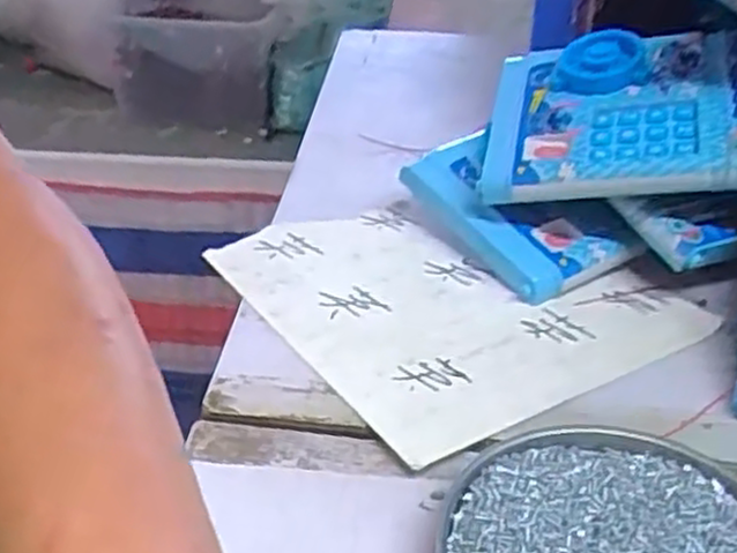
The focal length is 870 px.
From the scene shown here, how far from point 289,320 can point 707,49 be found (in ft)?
0.960

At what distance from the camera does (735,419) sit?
41.6 cm

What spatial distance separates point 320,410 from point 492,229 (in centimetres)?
16.9

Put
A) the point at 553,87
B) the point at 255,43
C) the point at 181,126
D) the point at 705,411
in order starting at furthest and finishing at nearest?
1. the point at 181,126
2. the point at 255,43
3. the point at 553,87
4. the point at 705,411

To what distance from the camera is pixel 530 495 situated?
1.171 feet

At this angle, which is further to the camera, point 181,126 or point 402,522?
point 181,126

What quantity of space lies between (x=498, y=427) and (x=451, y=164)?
0.684ft

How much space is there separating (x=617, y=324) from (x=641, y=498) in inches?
5.70

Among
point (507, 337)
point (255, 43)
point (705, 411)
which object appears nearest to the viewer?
point (705, 411)

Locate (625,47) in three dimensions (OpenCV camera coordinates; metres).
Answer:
(0.153, -0.136, 0.534)

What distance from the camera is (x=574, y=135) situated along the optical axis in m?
0.504

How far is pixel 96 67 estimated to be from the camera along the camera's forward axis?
2450 millimetres

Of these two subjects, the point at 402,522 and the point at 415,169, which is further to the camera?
the point at 415,169

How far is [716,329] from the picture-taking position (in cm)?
47.8

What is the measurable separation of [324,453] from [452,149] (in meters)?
0.242

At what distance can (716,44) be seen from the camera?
0.529 meters

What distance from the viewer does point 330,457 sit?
39.6 cm

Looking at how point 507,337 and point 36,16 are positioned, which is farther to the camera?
point 36,16

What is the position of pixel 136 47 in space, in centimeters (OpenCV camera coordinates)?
(-60.8, -59.9, 227.1)

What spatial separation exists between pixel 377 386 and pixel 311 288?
0.095 meters

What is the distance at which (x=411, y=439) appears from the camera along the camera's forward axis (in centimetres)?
39.7

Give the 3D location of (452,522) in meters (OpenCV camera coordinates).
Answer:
(0.033, 0.098, 0.343)

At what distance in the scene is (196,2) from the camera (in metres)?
2.317
